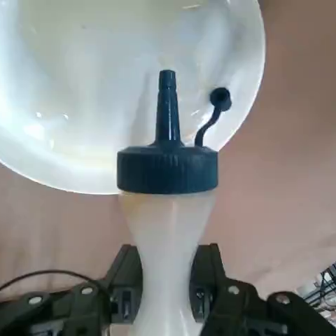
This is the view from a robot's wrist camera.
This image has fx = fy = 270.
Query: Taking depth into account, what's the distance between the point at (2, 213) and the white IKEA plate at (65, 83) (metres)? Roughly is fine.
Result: From the point at (2, 213) to the white IKEA plate at (65, 83) it is 0.14m.
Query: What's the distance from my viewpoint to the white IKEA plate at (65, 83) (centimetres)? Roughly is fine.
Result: From the viewpoint of this photo, the white IKEA plate at (65, 83) is 17cm away.
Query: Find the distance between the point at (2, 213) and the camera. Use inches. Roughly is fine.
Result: From the lens, the point at (2, 213) is about 10in away.
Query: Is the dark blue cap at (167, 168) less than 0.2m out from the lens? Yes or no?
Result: yes
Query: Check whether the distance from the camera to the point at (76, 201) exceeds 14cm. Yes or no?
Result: yes
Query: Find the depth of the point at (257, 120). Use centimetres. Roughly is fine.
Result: Measured from the camera, the point at (257, 120) is 24cm away.
